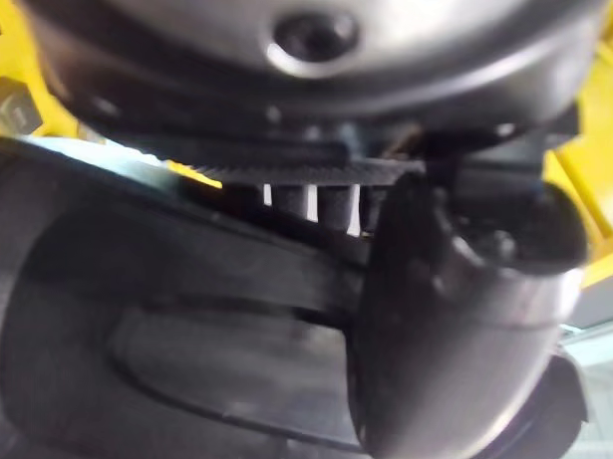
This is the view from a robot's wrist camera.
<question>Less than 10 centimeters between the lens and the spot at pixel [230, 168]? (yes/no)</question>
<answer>Yes</answer>
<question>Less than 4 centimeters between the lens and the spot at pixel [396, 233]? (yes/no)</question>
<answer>No</answer>
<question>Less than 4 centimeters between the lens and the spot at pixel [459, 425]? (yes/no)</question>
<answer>No</answer>
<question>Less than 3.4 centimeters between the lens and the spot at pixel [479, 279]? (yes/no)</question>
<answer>No</answer>
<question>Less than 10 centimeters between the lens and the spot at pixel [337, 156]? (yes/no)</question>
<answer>Yes</answer>
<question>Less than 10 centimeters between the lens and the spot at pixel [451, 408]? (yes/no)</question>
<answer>Yes</answer>
